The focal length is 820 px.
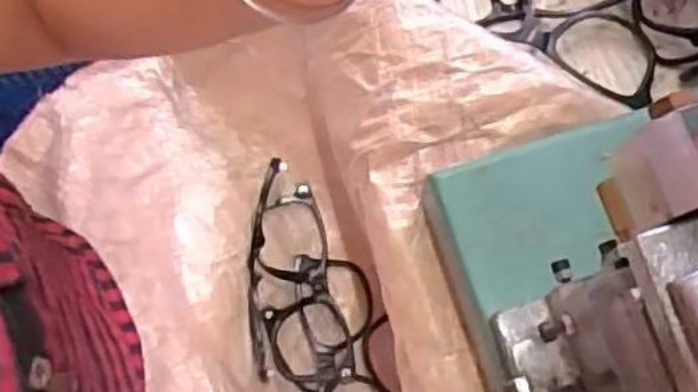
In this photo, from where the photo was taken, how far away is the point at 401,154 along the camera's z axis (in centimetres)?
44.9

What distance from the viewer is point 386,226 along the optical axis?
1.438ft

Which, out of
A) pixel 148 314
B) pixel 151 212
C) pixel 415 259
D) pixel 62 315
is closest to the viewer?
pixel 62 315

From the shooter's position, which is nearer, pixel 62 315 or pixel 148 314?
pixel 62 315

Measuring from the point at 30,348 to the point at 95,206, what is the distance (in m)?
0.20

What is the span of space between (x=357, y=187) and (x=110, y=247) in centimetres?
14.6

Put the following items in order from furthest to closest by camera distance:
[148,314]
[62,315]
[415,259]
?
[148,314]
[415,259]
[62,315]

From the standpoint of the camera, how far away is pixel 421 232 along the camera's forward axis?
440mm

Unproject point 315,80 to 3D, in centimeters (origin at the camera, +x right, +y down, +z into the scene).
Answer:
(-2.0, -7.0, 49.5)

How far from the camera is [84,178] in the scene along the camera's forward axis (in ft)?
1.62

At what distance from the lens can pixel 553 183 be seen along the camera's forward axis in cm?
40.1

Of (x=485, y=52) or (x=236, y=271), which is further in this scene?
(x=236, y=271)

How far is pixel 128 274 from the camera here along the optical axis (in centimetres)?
48.3

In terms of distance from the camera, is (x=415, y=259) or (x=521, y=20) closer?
(x=415, y=259)

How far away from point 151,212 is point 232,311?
8.1cm

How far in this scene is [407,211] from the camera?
17.37 inches

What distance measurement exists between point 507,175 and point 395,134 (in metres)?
0.07

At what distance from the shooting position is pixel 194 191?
555 mm

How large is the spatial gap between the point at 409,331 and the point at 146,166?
0.717ft

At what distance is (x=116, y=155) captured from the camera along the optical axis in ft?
1.74

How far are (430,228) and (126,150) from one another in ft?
0.71

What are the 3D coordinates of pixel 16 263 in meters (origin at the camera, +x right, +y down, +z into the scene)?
(-0.122, 0.025, 0.311)

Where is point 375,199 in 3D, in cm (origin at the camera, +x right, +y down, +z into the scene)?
(1.5, 0.2, 44.5)
